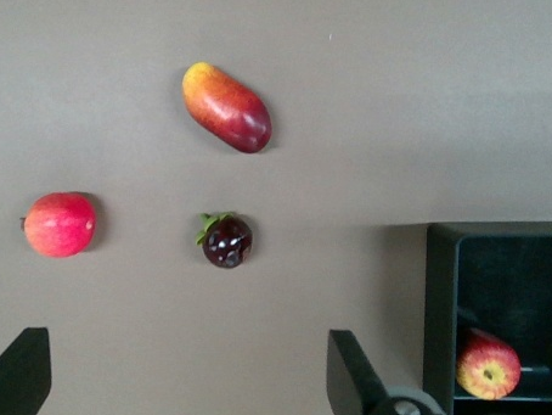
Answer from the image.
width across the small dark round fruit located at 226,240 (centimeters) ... 6.0
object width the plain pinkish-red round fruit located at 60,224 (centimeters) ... 8.5
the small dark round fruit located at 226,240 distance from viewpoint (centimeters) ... 53.4
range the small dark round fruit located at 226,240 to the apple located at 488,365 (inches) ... 12.3
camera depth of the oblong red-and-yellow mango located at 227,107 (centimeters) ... 51.4
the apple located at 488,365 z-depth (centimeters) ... 50.5
